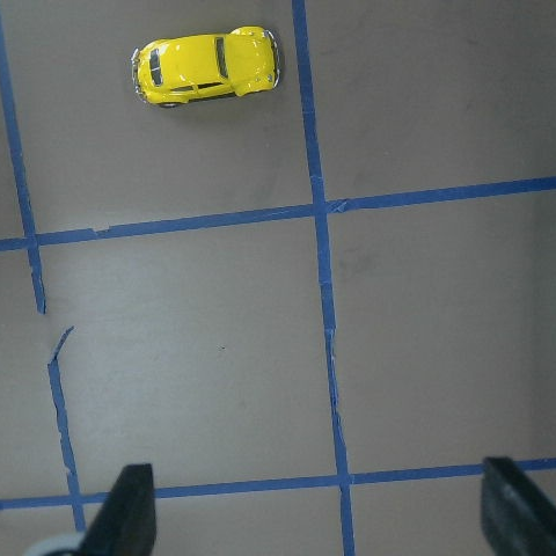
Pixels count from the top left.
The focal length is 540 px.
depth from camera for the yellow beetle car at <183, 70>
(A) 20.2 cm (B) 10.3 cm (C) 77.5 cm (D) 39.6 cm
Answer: D
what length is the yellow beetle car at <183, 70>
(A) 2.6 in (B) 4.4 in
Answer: B
